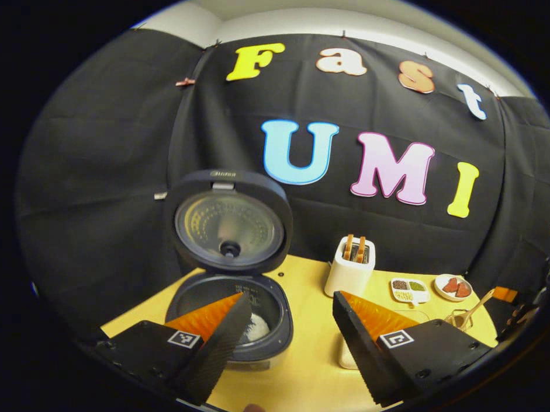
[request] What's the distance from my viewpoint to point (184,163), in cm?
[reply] 87.9 cm
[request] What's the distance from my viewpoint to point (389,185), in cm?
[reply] 64.9 cm
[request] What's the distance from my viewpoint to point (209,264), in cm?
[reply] 37.2 cm
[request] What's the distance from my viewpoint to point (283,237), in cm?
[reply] 34.3 cm
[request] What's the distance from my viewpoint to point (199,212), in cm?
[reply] 31.3 cm
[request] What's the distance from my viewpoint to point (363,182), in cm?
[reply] 68.3 cm
